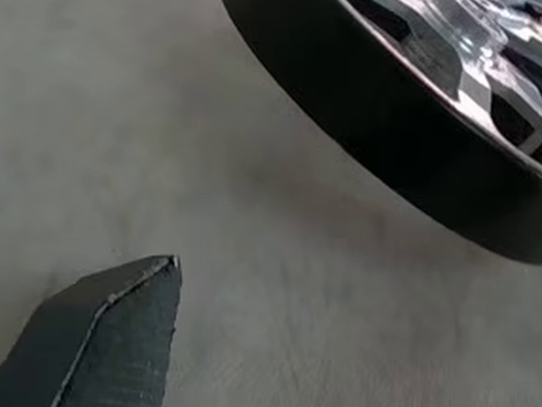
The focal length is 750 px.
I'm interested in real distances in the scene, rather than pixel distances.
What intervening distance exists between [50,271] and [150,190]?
0.074ft

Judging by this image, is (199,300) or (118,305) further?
(199,300)

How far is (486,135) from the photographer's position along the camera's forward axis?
120mm

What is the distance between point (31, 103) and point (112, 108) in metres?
0.01

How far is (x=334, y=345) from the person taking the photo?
119 mm

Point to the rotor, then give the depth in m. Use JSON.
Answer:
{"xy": [410, 114], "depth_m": 0.120}

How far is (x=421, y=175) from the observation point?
0.12 metres

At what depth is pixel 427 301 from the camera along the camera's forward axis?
0.13m

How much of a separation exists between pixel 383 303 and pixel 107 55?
0.219ft

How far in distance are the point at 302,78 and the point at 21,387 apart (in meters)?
0.07

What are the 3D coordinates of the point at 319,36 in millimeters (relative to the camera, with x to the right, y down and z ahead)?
(8, -27, 122)

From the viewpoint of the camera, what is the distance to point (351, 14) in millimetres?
119

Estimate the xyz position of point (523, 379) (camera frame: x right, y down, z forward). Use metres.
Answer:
(0.046, 0.032, 0.132)

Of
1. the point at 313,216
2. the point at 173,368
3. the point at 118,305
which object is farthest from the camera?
the point at 313,216

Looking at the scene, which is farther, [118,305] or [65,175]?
[65,175]

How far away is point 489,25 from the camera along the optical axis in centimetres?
16.7

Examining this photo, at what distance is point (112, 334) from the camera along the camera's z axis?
0.256 ft

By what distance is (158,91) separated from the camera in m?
0.14
